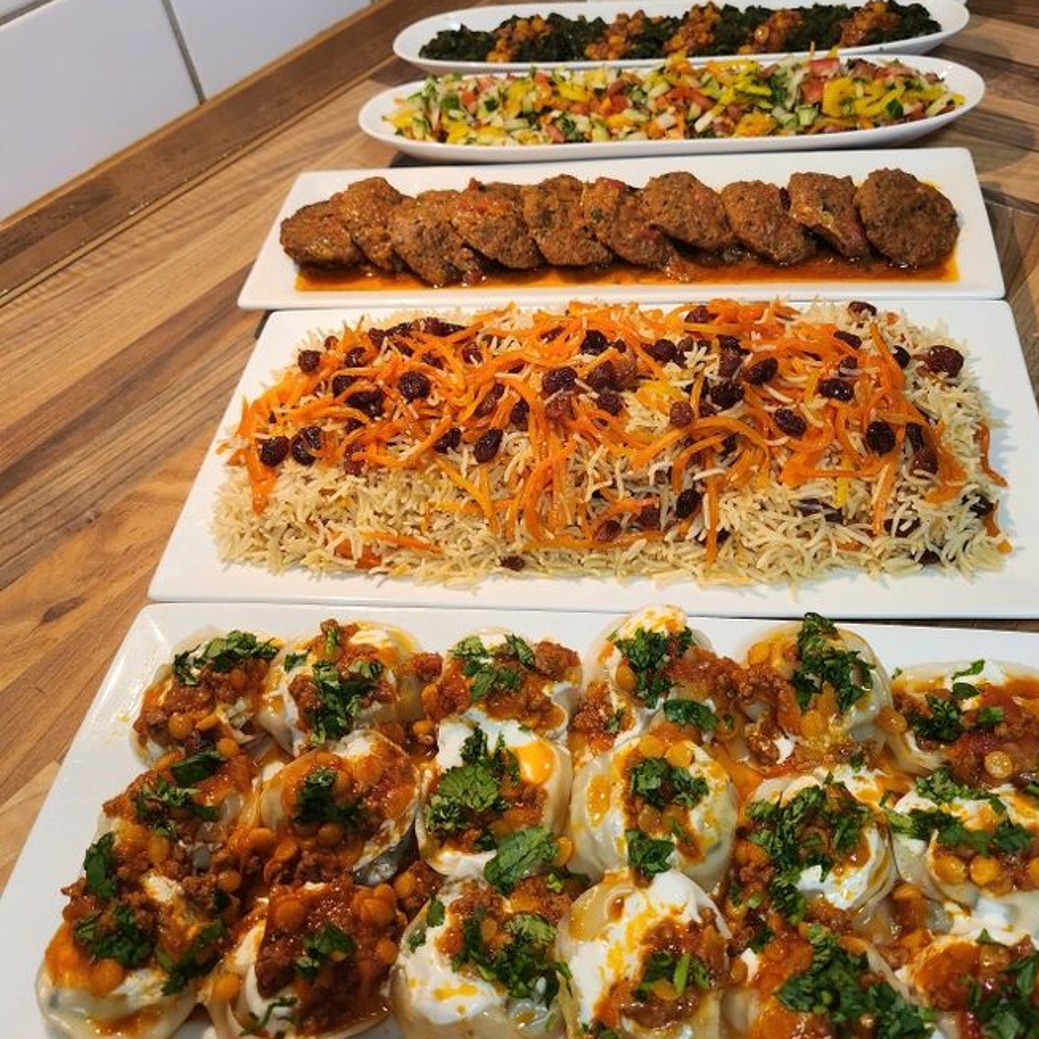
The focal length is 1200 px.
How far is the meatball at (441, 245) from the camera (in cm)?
61.8
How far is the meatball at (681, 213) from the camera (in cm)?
61.2
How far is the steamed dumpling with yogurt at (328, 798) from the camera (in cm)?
39.7
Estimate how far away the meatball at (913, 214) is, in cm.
59.1
